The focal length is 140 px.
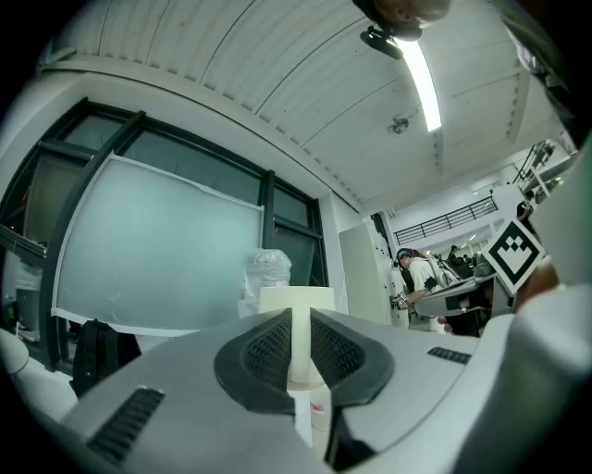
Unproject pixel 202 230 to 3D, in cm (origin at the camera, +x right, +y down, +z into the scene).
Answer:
(-81.0, -6.8, 104.9)

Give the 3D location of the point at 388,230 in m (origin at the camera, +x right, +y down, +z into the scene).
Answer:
(4.080, -0.364, 5.684)

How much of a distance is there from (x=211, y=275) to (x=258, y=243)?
553mm

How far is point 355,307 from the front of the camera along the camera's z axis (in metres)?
1.457

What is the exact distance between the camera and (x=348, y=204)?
262.2 centimetres

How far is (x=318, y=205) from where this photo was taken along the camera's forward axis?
7.472 ft

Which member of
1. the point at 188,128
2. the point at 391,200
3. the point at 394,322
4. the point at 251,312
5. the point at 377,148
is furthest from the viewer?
the point at 391,200

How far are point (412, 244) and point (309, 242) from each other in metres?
6.577

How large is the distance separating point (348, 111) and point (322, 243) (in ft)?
5.804

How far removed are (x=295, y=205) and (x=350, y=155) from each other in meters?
1.155

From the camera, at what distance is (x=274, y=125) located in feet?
4.766

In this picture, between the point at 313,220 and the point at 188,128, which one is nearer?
the point at 188,128

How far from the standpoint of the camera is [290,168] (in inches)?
69.25

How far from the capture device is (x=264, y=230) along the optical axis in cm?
141.8

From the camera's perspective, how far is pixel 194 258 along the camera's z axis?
947 millimetres

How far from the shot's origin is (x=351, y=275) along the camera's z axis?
160.0 cm

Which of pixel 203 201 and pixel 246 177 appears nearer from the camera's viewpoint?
pixel 203 201

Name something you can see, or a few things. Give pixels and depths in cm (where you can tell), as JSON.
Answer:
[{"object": "cream cup", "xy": [296, 299], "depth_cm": 10.9}, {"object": "water bottle", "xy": [266, 271]}]
